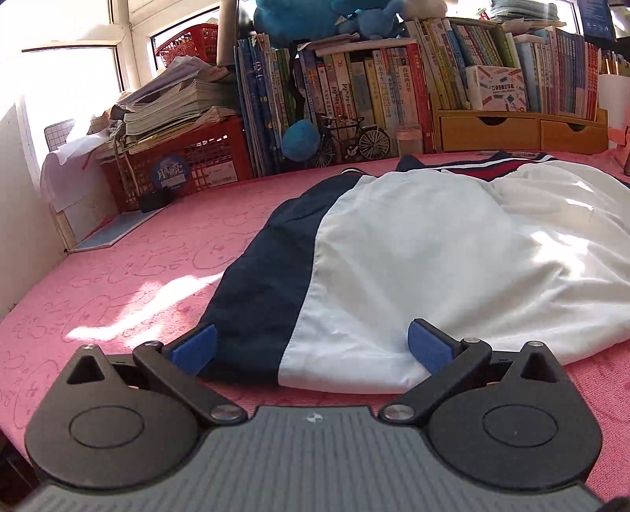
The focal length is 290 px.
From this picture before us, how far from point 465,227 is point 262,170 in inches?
17.45

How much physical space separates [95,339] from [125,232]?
318 millimetres

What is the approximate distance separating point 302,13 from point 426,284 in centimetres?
54.0

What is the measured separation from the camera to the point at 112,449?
38 millimetres

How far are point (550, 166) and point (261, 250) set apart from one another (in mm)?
315

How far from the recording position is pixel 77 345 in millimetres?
191

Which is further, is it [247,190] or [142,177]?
[142,177]

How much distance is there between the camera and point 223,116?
17.54 inches

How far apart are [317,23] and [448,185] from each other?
44.6cm

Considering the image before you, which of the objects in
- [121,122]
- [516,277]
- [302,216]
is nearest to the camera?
[516,277]

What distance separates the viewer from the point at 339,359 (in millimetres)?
132

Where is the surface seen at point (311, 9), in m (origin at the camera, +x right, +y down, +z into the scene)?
(-0.004, -0.465, 0.411)

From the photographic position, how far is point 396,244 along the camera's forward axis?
0.612ft

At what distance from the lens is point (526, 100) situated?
42.9 cm

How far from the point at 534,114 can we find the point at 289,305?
63.1 centimetres

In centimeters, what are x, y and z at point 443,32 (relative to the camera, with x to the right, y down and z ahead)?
(27.0, -46.6, 43.7)

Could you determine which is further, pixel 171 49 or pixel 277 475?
pixel 171 49

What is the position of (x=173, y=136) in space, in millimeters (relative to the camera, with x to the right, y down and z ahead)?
(-246, -209, 444)

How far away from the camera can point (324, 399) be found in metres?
0.13

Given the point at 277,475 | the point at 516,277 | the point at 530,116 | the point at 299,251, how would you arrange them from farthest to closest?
the point at 530,116 → the point at 299,251 → the point at 516,277 → the point at 277,475

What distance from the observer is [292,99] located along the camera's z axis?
50.0 centimetres

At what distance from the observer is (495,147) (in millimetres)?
478

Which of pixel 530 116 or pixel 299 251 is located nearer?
pixel 299 251
